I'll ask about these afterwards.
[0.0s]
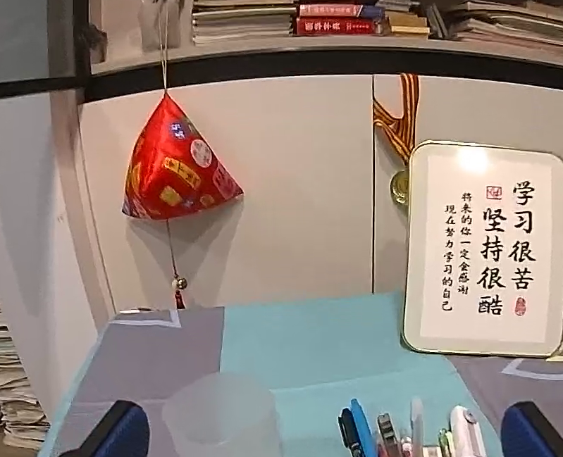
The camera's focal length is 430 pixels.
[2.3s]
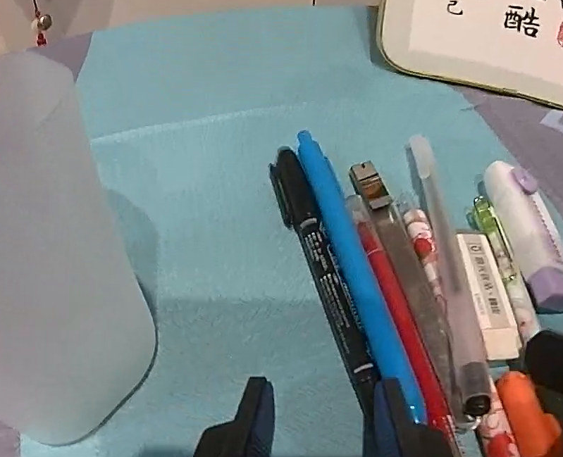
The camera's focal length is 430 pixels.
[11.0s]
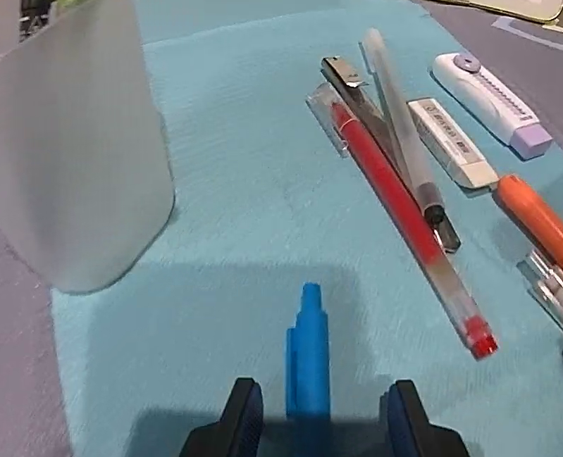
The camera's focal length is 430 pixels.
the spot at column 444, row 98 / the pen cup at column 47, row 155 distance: 19.1 centimetres
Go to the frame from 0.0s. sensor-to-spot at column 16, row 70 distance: 53.9 centimetres
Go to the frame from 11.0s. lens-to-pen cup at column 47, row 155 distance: 10.1 centimetres
